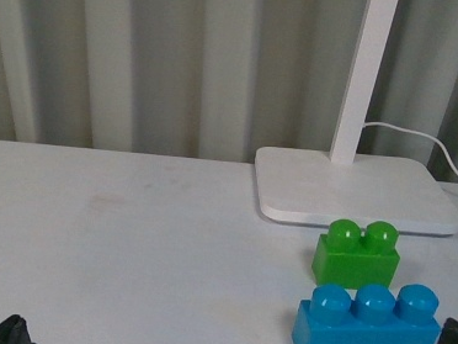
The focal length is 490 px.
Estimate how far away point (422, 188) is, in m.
0.56
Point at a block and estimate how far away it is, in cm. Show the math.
Pixel: (373, 328)
Edge pixels: (294, 326), (437, 324)
Span in the image = √((437 - 294)² + (326 - 324)²) = 143 px
True span ≈ 9.6 cm
Depth = focal length · true span / span in the image = 490 · 9.6 / 143 = 32.9 cm
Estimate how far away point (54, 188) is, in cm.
55.6
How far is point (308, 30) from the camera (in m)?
0.58
